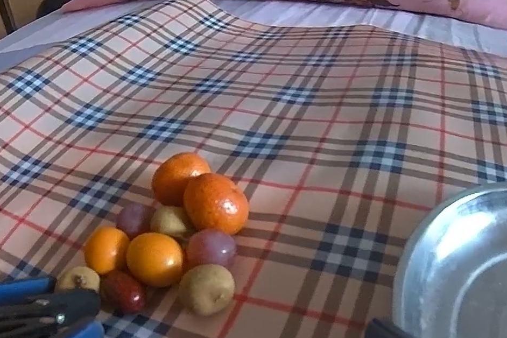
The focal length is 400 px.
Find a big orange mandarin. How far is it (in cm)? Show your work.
Pixel: (216, 203)
Edges: (183, 198), (248, 207)
Size in pixels = sqrt((248 - 183)^2 + (207 - 198)^2) = 66 px
True size: about 4.2 cm
Distance from the camera = focal length * true size / size in pixels = 400 * 4.2 / 66 = 25.5 cm
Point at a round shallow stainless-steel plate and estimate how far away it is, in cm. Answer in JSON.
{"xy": [506, 269], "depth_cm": 20.5}
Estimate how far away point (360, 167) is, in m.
0.290
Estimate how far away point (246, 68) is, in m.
0.473
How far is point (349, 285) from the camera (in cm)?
21.9
